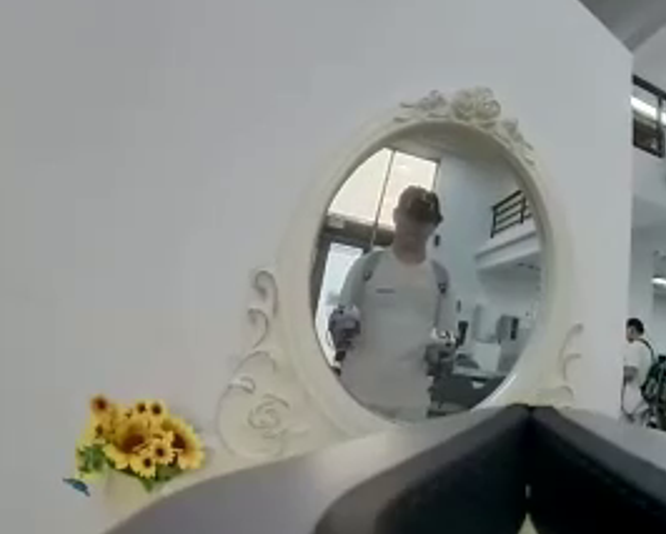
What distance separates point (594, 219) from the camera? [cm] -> 70.0 centimetres.
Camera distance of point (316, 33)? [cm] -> 71.4 centimetres.
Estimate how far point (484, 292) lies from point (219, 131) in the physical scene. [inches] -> 22.2 inches.
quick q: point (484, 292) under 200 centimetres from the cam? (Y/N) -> Y.
